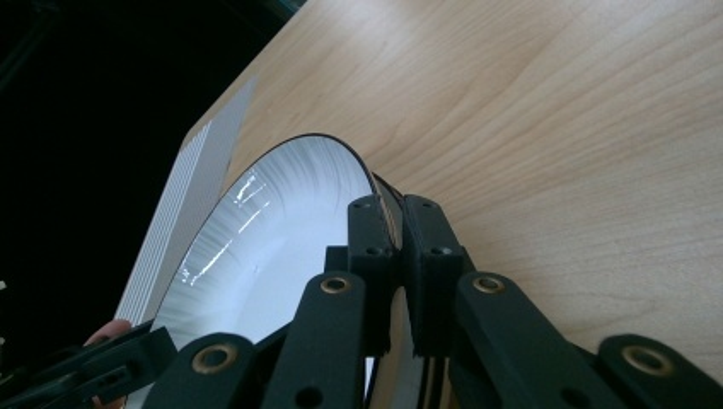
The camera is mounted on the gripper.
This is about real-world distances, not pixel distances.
<question>how far the point at column 128, row 24 from the point at column 355, row 97</question>
<answer>1.393 metres</answer>
<question>how far the point at column 362, row 34 from the point at column 295, row 45</question>
<answer>0.173 metres</answer>
<question>how far the point at column 595, row 293 from the point at column 355, row 261</question>
<answer>0.091 metres</answer>
<question>Of the two, the point at column 355, row 261 and the point at column 362, row 34, which is closest to the camera?</question>
<answer>The point at column 355, row 261</answer>
<question>Please tell me the depth of the point at column 355, row 97 as seen from the camera.</question>
<answer>0.296 metres</answer>
<question>Estimate depth: the point at column 128, row 24.</question>
<answer>1.290 metres</answer>
<question>Looking at this photo, what's the depth of the point at column 595, row 293?</question>
<answer>0.121 metres</answer>
<question>Tell me the distance between the camera and the point at column 541, row 280.</question>
<answer>0.135 metres</answer>
